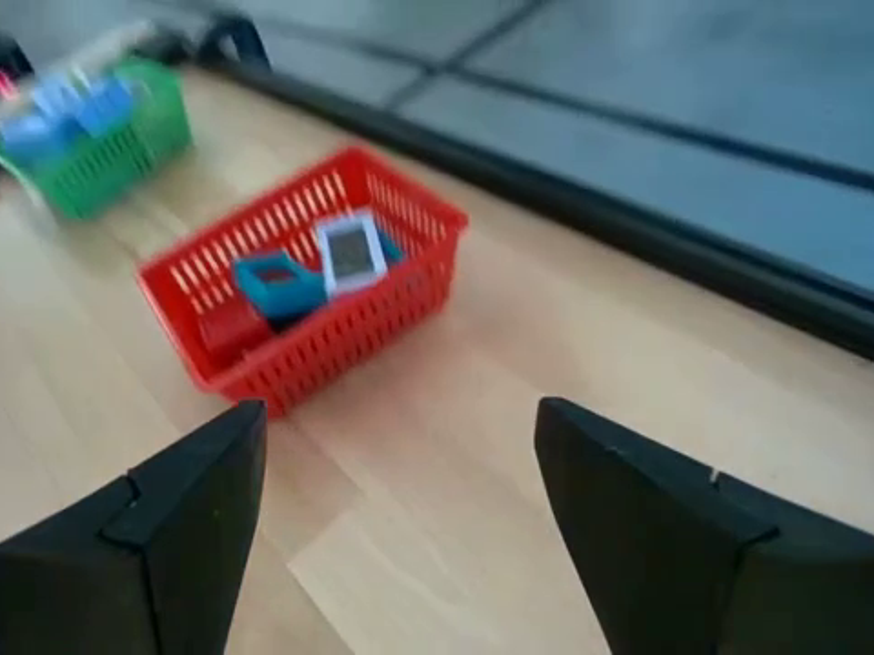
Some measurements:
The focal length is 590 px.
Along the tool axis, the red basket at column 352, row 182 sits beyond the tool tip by 27.3 cm.
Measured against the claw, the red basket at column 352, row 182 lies left.
